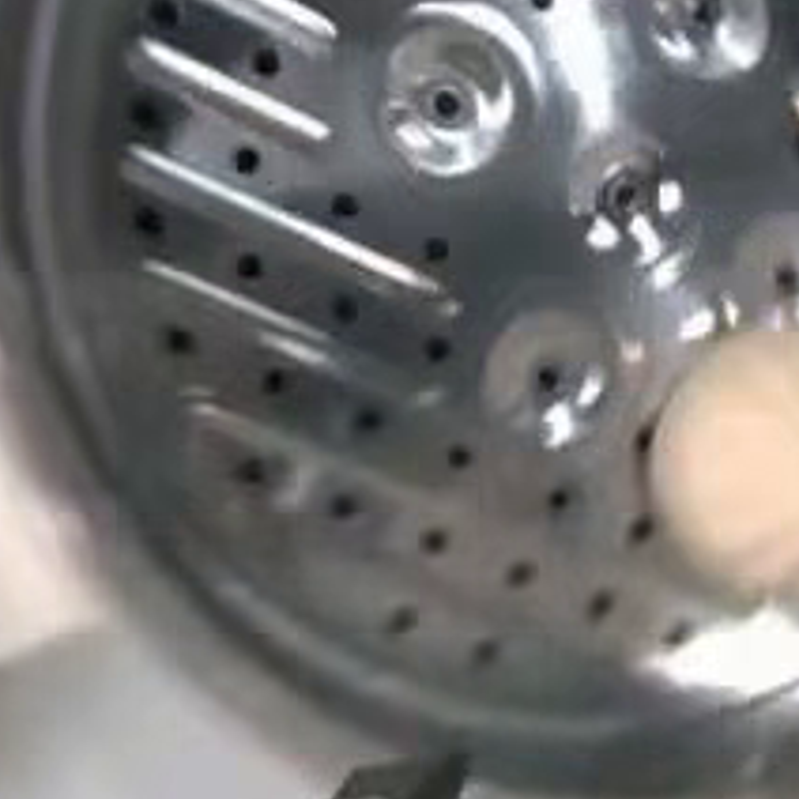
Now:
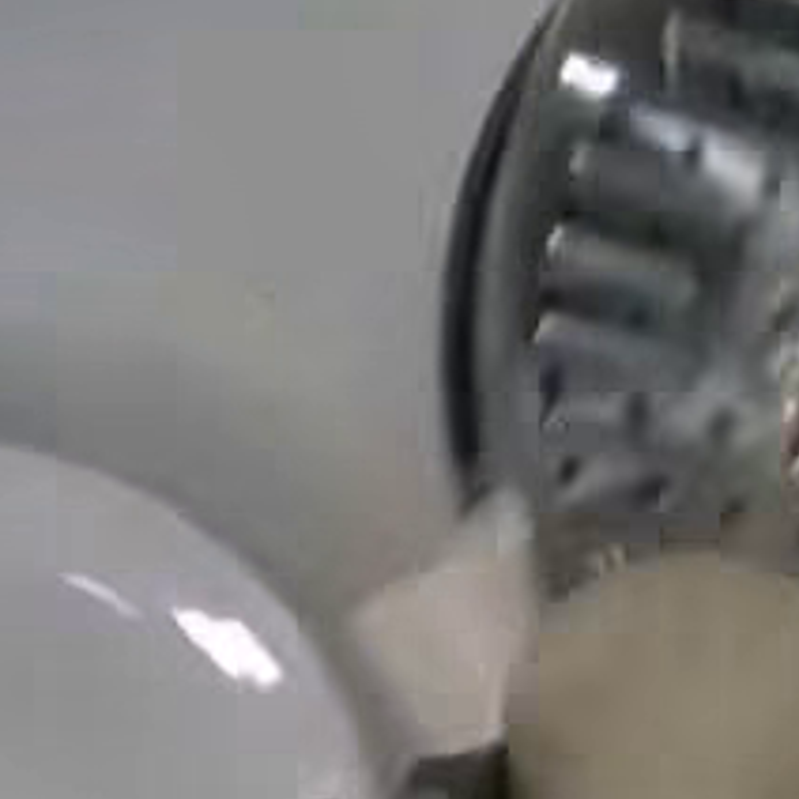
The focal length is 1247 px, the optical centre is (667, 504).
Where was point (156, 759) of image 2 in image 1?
out of view
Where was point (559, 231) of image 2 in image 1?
out of view
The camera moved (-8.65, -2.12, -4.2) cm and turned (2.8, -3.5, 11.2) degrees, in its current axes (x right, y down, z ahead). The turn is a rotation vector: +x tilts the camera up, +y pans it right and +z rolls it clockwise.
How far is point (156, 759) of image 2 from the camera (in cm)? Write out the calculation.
In image 1: out of view, so can't triangulate
Depth ≈ 44.8 cm
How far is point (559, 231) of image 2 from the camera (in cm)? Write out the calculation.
In image 1: out of view, so can't triangulate
Depth ≈ 33.6 cm
